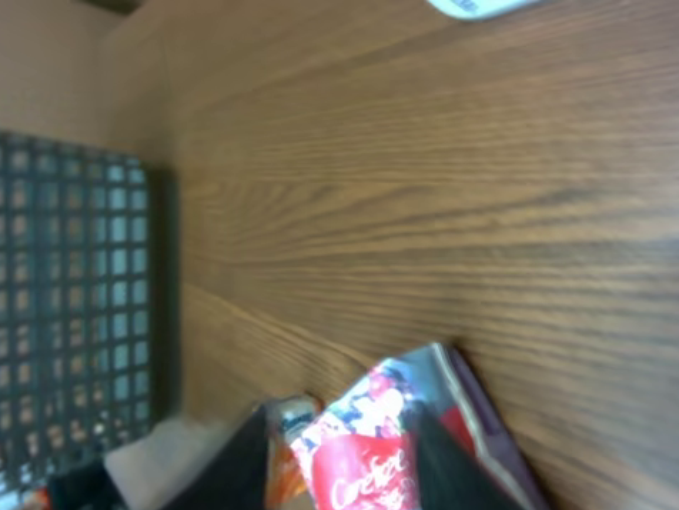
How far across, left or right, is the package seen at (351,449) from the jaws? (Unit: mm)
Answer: right by 6
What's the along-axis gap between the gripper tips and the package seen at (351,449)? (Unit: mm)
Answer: 116
